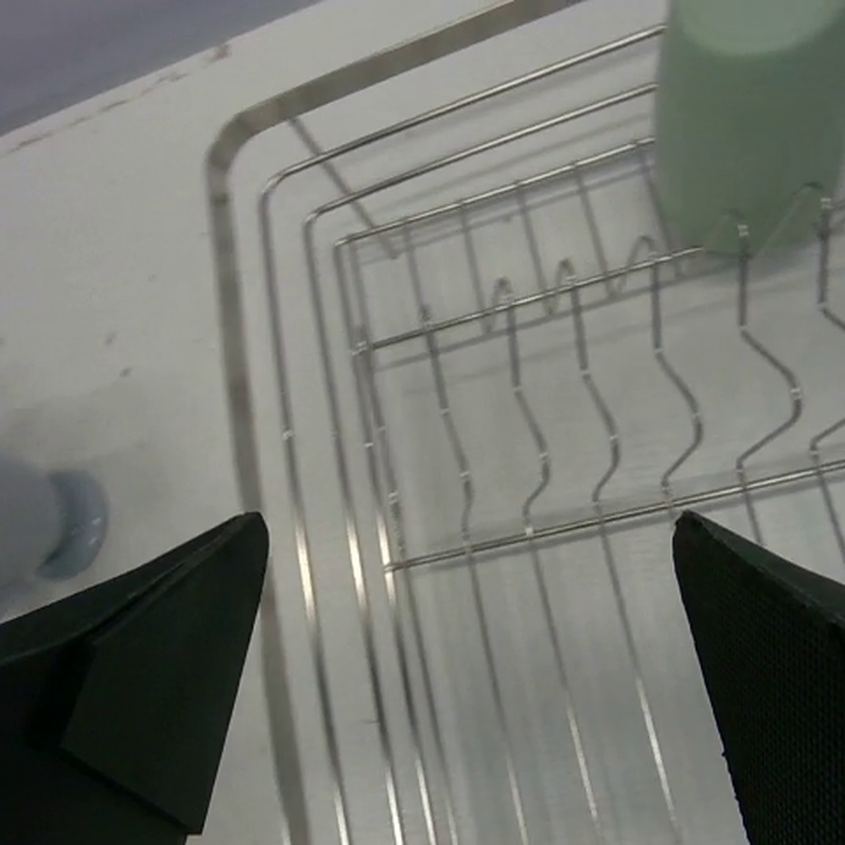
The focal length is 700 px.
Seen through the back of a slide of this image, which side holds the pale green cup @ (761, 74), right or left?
left

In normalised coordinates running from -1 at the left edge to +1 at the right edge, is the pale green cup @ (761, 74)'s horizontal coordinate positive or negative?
positive

